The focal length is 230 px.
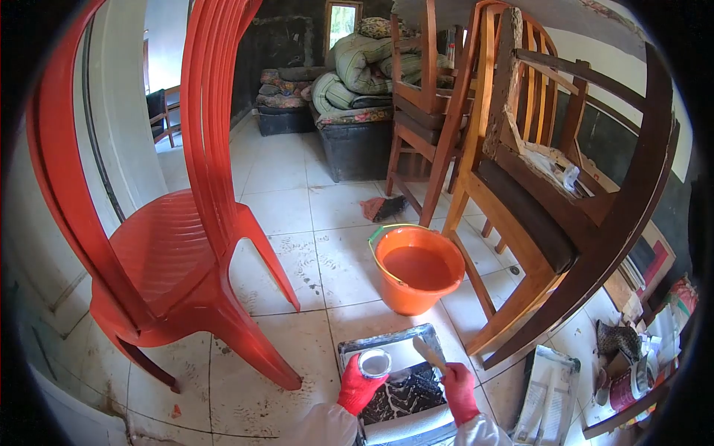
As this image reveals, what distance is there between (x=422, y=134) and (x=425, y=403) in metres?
0.877

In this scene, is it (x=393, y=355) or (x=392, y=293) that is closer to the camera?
(x=393, y=355)

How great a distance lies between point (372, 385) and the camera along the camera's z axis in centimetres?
37.8

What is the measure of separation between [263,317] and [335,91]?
116.4 centimetres

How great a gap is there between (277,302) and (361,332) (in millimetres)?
294

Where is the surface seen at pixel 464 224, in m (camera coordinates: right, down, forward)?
(0.562, -0.038, 1.094)

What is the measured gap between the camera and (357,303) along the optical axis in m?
0.738

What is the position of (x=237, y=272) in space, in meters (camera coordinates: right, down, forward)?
(-0.451, 0.154, 0.786)

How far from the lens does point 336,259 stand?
88.7 cm

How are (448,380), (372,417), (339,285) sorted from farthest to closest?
1. (339,285)
2. (372,417)
3. (448,380)

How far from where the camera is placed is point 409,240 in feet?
2.311

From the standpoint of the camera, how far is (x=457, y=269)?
0.638m

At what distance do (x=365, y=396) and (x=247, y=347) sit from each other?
23.3 cm

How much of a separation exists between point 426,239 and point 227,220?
577 millimetres

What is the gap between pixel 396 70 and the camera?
0.892 metres

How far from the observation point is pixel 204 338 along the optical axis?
552 mm

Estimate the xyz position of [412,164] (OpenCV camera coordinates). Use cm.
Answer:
(34.1, -40.5, 131.0)

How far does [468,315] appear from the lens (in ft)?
2.286

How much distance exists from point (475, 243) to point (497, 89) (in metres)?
0.761

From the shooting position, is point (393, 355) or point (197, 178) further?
point (393, 355)

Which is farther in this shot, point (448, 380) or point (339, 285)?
point (339, 285)

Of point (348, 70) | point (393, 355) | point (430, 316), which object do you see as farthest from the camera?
point (348, 70)

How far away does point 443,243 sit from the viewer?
0.695 metres
